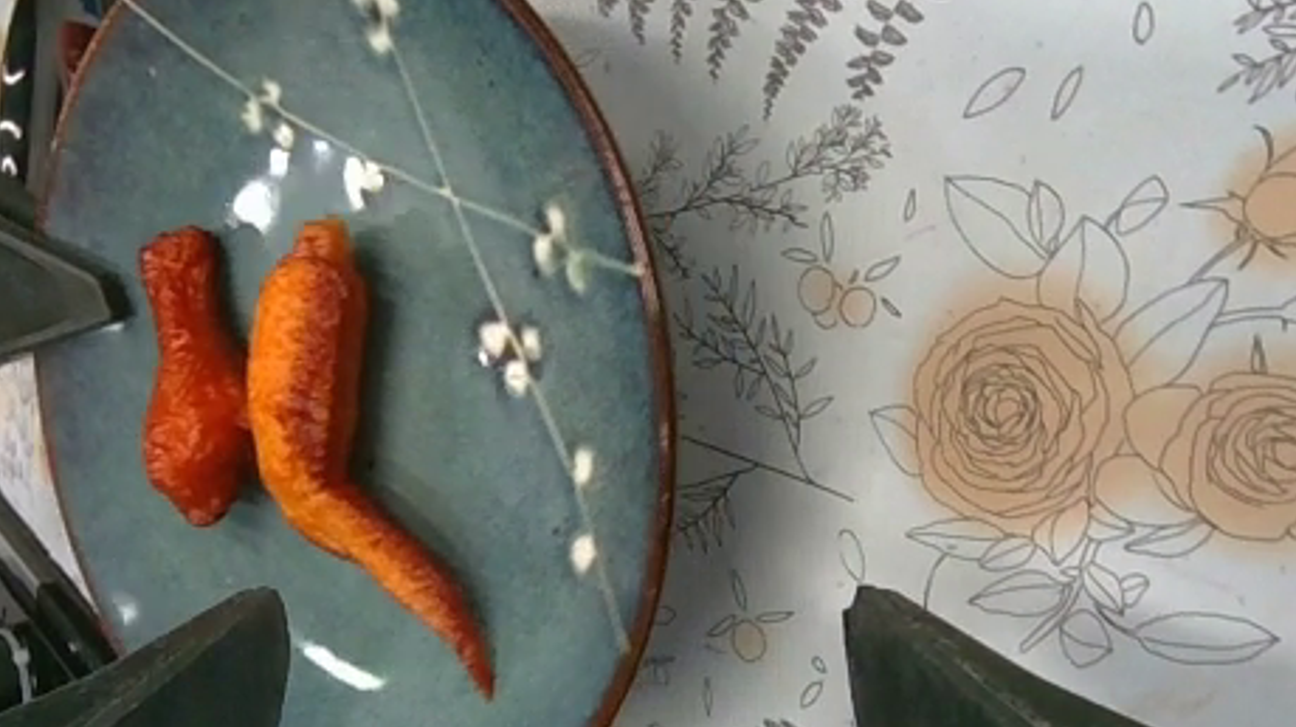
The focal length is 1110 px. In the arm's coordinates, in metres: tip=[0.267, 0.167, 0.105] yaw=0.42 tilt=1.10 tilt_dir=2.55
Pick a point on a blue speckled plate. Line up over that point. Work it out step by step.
Blue speckled plate: pixel (528, 463)
Where the gripper would land: (920, 563)
Gap right in the image: about -0.064 m
Gap up in the image: about 0.020 m
Image right, in the arm's axes = (cos(yaw), sin(yaw)) = (cos(0.42), sin(0.42)) = (0.913, 0.408)
Image up, in the arm's axes = (-sin(yaw), cos(yaw)) = (-0.408, 0.913)
Move = gap right * image right + gap up * image up = -0.064 * (0.913, 0.408) + 0.020 * (-0.408, 0.913) = (-0.067, -0.008) m
New position = tip + move = (0.267, 0.167) + (-0.067, -0.008) = (0.200, 0.159) m
Length of the move = sqrt((-0.067)^2 + (-0.008)^2) = 0.067 m
Lined up before moving (within 0.02 m)? 0.067 >= 0.02, so no
